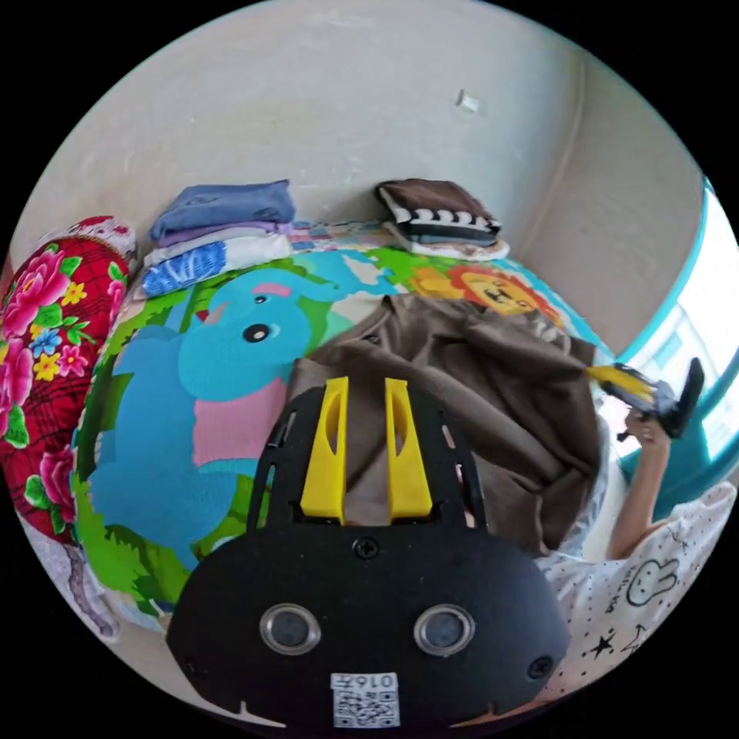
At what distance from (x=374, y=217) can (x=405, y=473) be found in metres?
1.15

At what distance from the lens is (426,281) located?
584 mm

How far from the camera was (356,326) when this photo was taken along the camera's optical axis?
41.3 centimetres

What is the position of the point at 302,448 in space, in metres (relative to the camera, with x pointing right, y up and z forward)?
(-0.027, -0.028, 0.079)

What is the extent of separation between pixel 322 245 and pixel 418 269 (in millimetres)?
355

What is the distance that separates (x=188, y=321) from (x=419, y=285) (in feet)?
1.93

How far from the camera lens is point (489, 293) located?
0.60 meters

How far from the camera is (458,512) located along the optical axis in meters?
0.06

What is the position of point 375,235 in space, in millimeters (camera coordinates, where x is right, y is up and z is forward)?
(7, 583, 794)

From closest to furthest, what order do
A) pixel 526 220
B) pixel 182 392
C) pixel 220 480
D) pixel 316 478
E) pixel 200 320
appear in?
1. pixel 316 478
2. pixel 220 480
3. pixel 182 392
4. pixel 200 320
5. pixel 526 220

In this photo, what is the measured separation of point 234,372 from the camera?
0.32 m

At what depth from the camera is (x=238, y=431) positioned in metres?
0.26

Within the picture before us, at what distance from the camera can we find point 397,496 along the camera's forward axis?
0.06m

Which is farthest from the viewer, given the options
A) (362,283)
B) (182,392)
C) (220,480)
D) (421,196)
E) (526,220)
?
(526,220)

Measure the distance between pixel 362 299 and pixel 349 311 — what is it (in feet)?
0.18

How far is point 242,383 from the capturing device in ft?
1.01

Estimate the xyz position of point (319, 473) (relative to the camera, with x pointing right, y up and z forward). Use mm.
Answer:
(-19, -34, 70)

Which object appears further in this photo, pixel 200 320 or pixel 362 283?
pixel 362 283

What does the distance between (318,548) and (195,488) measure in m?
0.29

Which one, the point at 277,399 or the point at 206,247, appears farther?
the point at 206,247

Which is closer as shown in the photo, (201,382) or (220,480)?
(220,480)

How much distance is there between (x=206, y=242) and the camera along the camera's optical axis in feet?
1.33

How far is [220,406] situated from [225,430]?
0.04 meters
